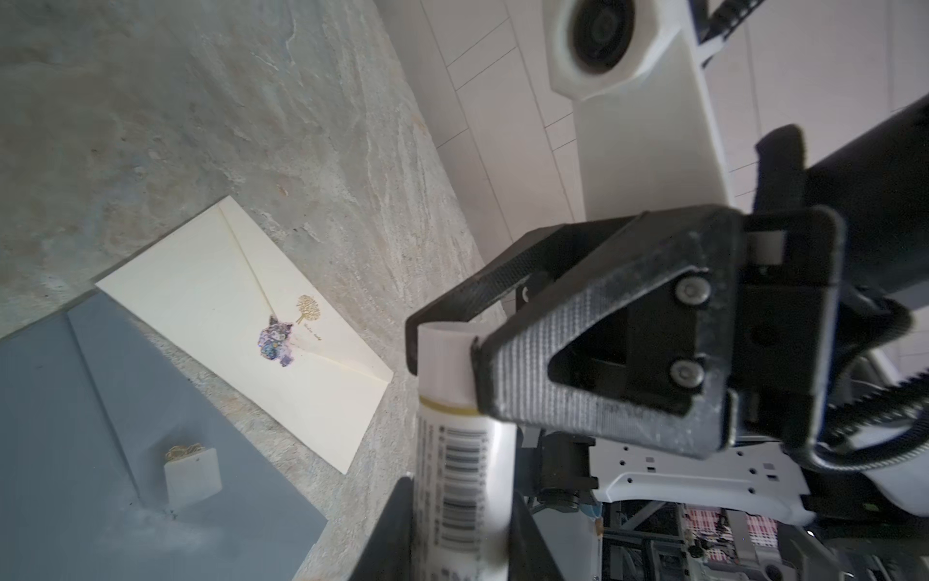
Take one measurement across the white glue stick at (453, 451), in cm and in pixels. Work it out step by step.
Actual size ≈ 2.4 cm
Edges: (417, 451), (514, 453)
Apparent size = √((514 − 417)² + (453 − 451)²) = 97 px
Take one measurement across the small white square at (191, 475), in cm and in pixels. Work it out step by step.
Actual size ≈ 2.9 cm
Edges: (185, 456), (200, 501)
Apparent size = √((200 − 185)² + (501 − 456)²) = 47 px
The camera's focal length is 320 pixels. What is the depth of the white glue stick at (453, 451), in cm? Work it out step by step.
Distance from the camera = focal length × actual size / apparent size = 320 × 2.4 / 97 = 7.9 cm
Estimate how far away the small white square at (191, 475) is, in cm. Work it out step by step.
Distance from the camera = focal length × actual size / apparent size = 320 × 2.9 / 47 = 19.7 cm
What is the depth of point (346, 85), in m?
0.412
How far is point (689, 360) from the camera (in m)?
0.091
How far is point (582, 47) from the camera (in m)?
0.106
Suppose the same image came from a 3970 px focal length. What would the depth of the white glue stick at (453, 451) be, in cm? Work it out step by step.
Distance from the camera = focal length × actual size / apparent size = 3970 × 2.4 / 97 = 98.2 cm
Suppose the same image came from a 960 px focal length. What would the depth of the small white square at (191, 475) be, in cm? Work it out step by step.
Distance from the camera = focal length × actual size / apparent size = 960 × 2.9 / 47 = 59.2 cm
